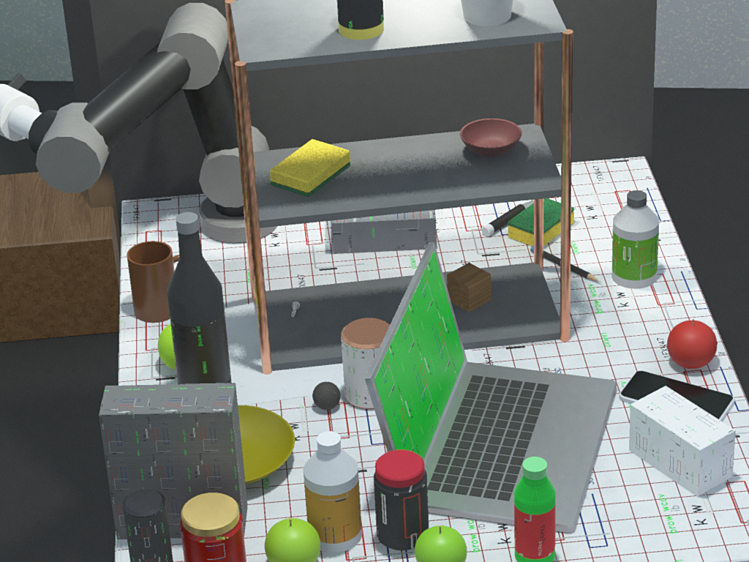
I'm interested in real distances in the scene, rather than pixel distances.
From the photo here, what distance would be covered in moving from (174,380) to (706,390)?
2.493ft

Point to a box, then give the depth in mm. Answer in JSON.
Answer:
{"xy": [172, 445], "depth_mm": 2578}

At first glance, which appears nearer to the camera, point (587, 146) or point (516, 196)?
point (516, 196)

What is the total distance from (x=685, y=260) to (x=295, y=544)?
3.007 feet

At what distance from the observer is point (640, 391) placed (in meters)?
2.872

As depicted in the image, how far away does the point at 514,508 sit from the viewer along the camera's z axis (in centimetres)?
255.8

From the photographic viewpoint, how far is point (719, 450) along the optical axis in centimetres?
267.2

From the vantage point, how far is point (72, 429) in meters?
4.242

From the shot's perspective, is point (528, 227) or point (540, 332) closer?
point (540, 332)

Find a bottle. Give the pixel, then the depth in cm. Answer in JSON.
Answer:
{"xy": [197, 312], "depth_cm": 279.1}

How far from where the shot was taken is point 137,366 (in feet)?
9.814

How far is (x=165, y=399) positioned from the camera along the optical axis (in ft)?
8.448

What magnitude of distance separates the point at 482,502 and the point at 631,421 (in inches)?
9.34

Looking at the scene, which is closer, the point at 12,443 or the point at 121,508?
the point at 121,508

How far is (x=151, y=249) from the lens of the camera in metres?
3.091

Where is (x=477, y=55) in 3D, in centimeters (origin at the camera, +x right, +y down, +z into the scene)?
(16.7, -36.3, 331.0)

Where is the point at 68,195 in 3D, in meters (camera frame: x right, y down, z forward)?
(-0.681, -0.190, 4.556)

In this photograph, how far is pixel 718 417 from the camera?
9.234ft

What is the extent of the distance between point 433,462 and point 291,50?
22.88 inches
